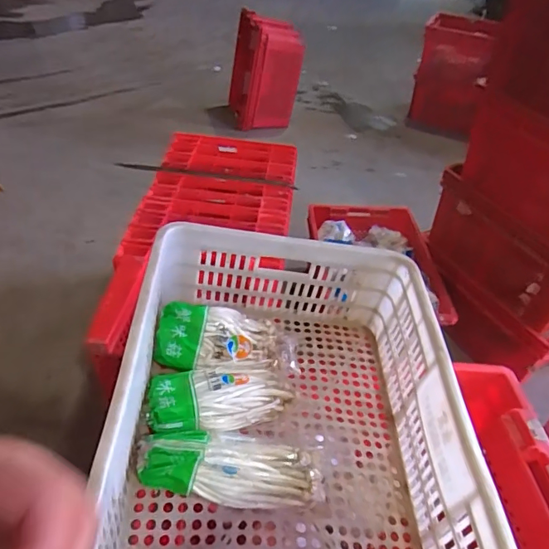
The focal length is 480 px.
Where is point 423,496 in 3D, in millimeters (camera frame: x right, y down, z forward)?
(189, 282, 612)

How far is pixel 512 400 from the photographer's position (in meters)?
0.806

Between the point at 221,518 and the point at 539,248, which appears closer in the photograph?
the point at 221,518

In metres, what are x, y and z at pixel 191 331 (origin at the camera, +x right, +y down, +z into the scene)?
(-0.121, 0.082, 0.700)

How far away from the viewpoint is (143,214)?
1311 millimetres

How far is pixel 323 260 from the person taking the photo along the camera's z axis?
30.24 inches

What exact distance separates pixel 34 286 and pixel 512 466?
1.800m

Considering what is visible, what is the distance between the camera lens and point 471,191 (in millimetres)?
1589

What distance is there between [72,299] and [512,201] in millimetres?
1621

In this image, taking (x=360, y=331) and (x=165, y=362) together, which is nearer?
(x=165, y=362)

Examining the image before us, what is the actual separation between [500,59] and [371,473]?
1.259 m

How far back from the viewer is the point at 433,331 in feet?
2.152

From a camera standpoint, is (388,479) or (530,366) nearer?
(388,479)

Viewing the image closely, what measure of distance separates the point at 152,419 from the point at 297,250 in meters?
0.325

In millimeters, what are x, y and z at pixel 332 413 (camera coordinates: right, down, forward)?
(86, 205, 712)

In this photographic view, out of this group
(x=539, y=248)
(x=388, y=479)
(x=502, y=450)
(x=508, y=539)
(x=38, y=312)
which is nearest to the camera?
(x=508, y=539)

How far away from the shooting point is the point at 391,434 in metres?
0.710

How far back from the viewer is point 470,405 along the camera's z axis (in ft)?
2.840

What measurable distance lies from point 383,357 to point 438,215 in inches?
41.43

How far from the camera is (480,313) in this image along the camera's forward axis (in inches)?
63.94

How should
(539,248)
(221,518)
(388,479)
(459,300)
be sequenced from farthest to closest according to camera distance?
(459,300), (539,248), (388,479), (221,518)

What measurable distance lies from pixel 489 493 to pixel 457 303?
126.1cm

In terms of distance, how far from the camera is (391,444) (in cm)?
69.7
